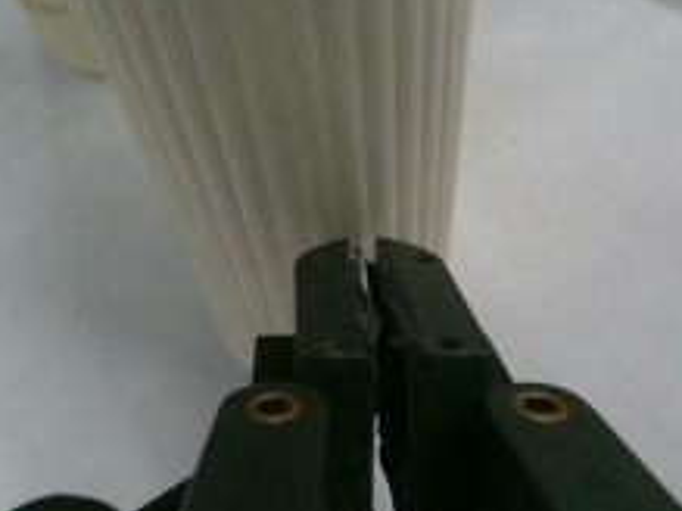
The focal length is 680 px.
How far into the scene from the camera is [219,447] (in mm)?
64

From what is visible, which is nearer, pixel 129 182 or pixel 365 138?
pixel 365 138

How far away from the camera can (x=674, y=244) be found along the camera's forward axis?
16.7cm

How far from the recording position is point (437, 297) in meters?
0.087

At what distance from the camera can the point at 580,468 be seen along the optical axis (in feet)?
0.205

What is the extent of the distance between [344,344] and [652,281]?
11.1 cm

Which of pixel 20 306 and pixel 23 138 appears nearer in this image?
pixel 20 306

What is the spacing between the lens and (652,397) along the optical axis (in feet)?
0.478

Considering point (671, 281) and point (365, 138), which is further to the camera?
point (671, 281)

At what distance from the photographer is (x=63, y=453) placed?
0.484 ft

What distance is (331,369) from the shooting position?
0.075 metres

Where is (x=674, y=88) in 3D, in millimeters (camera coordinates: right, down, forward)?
(94, -47, 196)

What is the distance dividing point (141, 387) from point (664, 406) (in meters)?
0.114

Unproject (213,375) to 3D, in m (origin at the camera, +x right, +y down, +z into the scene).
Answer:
(-0.030, 0.028, 0.156)

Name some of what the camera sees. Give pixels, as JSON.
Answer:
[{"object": "cream bottle", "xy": [300, 73]}]

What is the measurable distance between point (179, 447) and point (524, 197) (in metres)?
0.106

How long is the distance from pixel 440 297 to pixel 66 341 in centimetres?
11.2

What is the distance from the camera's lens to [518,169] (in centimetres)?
18.4
